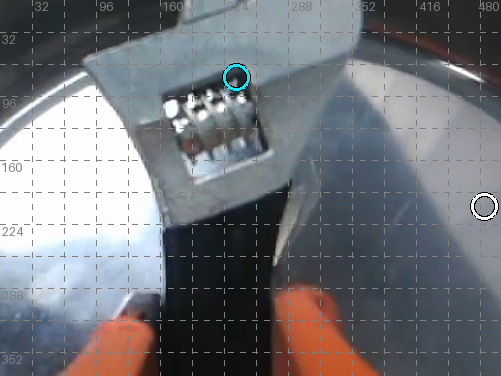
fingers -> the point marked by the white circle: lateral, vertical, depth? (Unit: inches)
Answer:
2.2 to the right / 0.7 up / 0.9 forward
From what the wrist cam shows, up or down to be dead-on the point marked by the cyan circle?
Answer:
up
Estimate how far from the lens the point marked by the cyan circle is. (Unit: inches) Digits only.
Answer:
3.7
